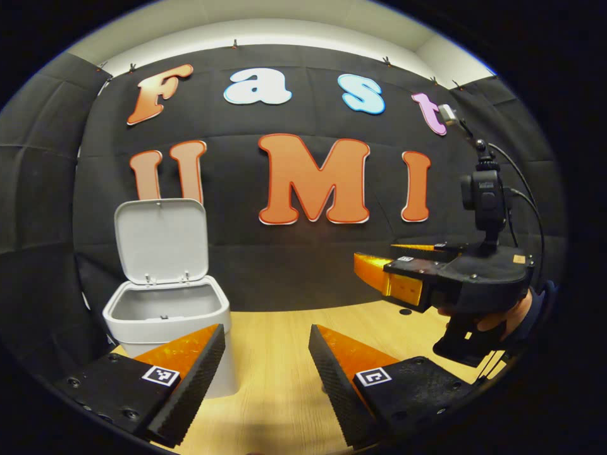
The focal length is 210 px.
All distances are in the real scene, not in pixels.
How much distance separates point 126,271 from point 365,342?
0.75 m

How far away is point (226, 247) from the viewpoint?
69.5 cm

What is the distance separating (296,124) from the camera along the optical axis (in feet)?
2.12

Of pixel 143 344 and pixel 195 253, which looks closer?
pixel 143 344

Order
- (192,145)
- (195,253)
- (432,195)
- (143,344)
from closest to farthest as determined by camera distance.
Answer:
(143,344) → (195,253) → (192,145) → (432,195)

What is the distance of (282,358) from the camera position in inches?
19.50

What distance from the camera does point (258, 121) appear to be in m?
0.62

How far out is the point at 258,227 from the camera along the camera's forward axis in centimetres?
69.0

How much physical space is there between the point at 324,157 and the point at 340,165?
6.4 centimetres

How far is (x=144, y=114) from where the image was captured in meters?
0.53

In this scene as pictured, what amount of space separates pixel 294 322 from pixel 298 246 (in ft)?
1.14

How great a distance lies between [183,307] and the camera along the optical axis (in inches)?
17.14

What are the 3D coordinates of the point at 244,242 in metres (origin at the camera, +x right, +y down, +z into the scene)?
(-0.210, 0.063, 0.700)

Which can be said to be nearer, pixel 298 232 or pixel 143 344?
pixel 143 344

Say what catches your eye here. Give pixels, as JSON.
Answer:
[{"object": "wooden table", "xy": [277, 392]}, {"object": "white desktop bin", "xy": [167, 316]}]

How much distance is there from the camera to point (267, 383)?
1.230 ft

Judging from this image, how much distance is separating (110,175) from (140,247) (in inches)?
21.04

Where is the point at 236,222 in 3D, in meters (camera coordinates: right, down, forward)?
(-0.231, -0.019, 0.677)
